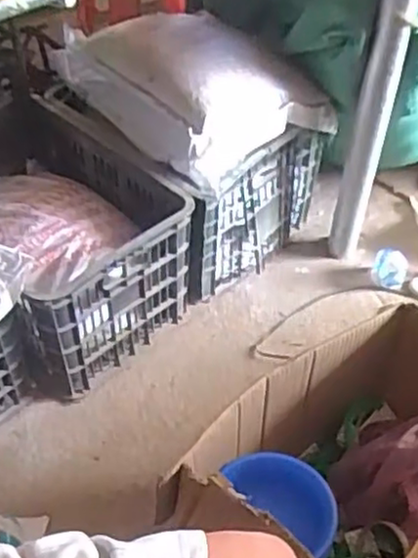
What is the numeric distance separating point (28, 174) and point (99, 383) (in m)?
0.48

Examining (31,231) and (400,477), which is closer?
(400,477)

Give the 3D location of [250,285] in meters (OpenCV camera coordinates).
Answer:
(0.089, 0.024, 1.525)

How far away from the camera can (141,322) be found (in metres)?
1.35

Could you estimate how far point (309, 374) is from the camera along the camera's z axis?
944mm

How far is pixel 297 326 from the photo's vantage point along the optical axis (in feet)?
4.61

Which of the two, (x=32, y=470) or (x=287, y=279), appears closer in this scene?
(x=32, y=470)

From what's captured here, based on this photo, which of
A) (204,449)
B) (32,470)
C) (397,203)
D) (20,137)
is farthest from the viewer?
(397,203)

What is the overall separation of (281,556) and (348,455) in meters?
0.47

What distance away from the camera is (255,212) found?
4.711 feet

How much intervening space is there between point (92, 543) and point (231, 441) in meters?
0.38

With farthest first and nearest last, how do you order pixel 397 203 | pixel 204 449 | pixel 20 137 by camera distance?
pixel 397 203, pixel 20 137, pixel 204 449

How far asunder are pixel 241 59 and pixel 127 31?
0.741 ft

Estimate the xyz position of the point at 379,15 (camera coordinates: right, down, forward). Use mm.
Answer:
(282, -420, 1292)

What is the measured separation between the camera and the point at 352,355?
1.01m

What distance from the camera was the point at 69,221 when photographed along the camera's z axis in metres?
1.33

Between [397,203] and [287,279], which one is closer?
[287,279]

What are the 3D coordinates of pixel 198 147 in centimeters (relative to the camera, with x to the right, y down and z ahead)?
(-1.9, -21.2, 126.0)

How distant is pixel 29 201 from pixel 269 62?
51.3 cm

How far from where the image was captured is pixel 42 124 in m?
1.50

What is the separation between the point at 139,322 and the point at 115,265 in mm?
192

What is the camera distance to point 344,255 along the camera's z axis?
62.52 inches

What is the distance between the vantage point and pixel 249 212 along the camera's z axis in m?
1.42
